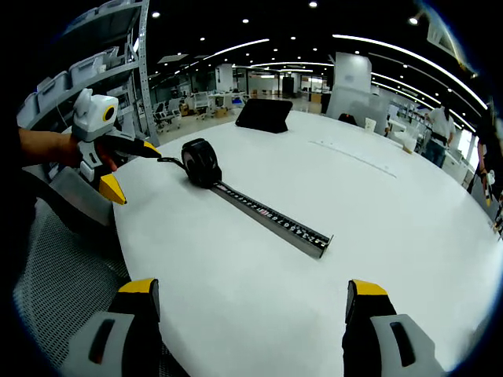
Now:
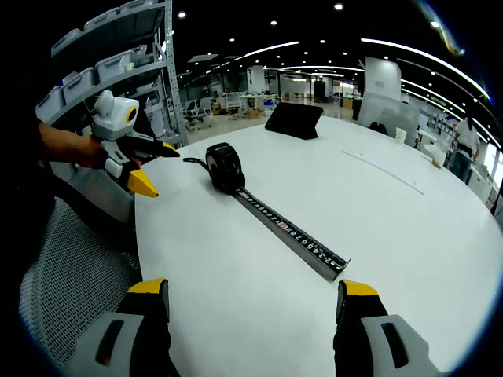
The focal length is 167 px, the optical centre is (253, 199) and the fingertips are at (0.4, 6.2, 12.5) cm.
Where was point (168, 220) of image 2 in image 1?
[149, 219]
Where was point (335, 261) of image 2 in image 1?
[319, 239]
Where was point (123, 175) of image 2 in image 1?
[95, 180]
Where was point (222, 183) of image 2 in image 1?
[199, 178]
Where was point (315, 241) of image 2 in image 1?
[297, 223]
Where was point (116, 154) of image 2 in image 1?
[90, 156]
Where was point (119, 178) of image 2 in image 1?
[93, 183]
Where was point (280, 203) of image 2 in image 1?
[259, 192]
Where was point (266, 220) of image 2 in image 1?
[247, 209]
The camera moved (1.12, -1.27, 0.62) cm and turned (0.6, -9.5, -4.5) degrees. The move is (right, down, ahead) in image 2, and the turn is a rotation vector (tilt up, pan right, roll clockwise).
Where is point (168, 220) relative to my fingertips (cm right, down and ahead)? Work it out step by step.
In image 1: (149, 219)
Lens distortion: too large to triangulate
Depth by eye ≈ 26.3 cm
Right of the camera ≈ -14.8 cm
Down from the camera ≈ 3.6 cm
Offset = (right, down, depth) − fingertips = (-14.8, 3.6, 26.3) − (0.4, 6.2, 12.5) = (-15.2, -2.6, 13.8) cm
Between the fingers? no
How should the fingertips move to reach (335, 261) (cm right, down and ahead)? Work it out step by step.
In image 1: (319, 239)
Lens distortion: too large to triangulate
Depth by eye ≈ 17.0 cm
Right of the camera ≈ 9.7 cm
Down from the camera ≈ 7.4 cm
Offset = (right, down, depth) − fingertips = (9.7, 7.4, 17.0) − (0.4, 6.2, 12.5) = (9.3, 1.2, 4.5) cm
Between the fingers? no
